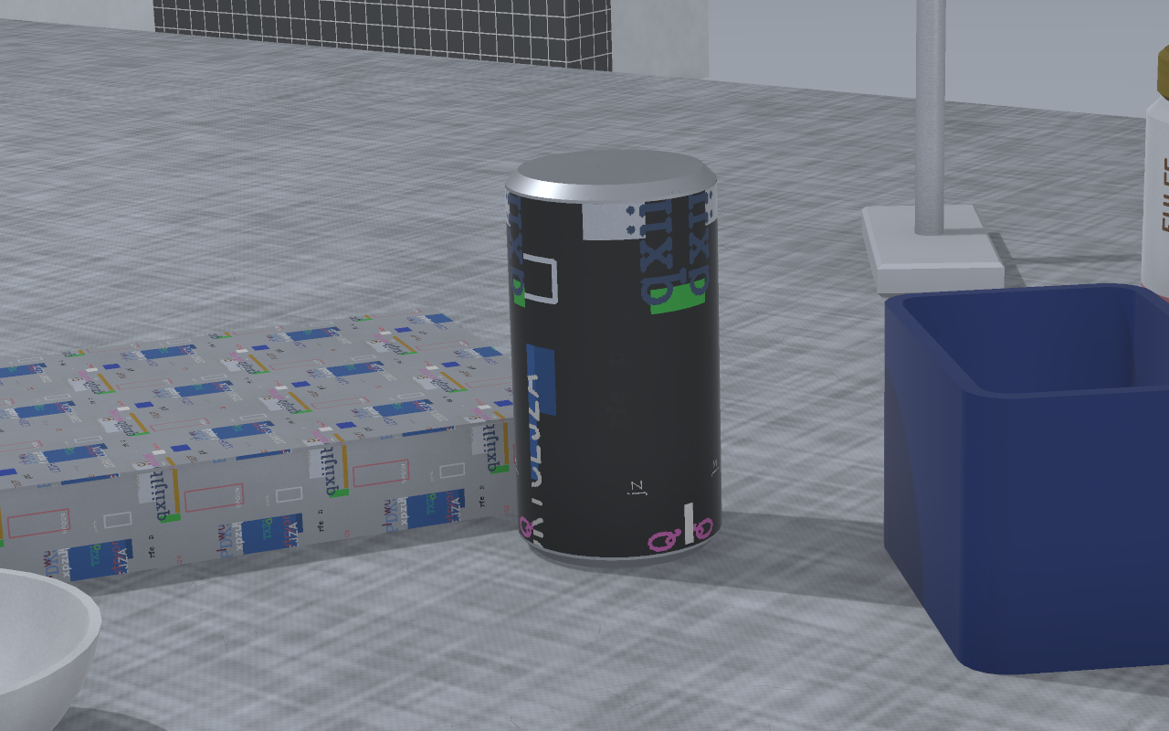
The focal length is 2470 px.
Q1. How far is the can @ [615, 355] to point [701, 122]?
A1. around 0.811 m

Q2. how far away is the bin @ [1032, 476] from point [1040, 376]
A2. around 0.121 m

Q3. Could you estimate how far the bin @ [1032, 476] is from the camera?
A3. around 0.667 m

